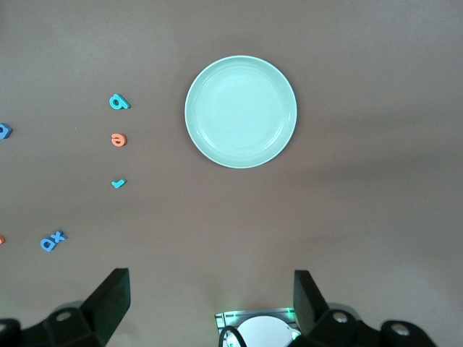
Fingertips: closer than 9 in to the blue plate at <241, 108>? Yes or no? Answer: no
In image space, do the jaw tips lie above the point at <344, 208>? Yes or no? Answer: no
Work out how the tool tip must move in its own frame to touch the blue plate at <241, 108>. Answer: right by 1.2 in, up by 5.5 in and forward by 14.5 in
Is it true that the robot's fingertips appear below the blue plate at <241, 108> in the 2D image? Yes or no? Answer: yes
